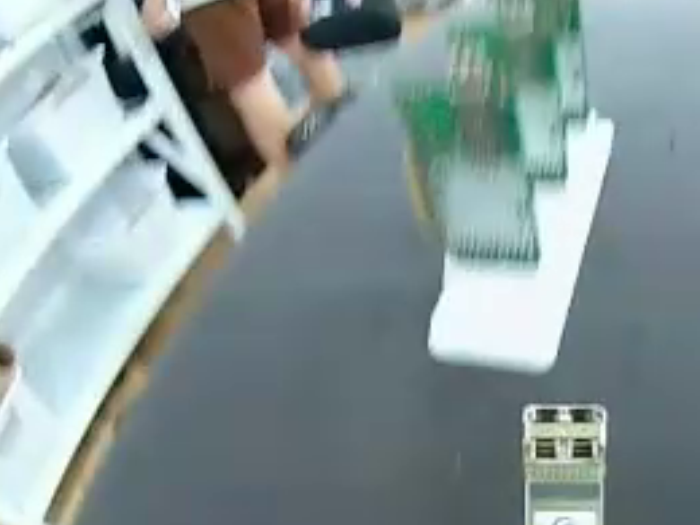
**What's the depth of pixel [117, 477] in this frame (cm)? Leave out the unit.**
37.3

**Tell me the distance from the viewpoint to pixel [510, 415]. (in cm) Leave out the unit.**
28.7

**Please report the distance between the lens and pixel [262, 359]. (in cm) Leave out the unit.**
39.2

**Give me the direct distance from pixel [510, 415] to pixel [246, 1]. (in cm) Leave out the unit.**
139.6

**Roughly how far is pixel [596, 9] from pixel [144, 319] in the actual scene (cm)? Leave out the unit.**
140.4

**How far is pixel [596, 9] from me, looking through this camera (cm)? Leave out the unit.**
63.8

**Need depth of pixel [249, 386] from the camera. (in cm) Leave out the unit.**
38.0

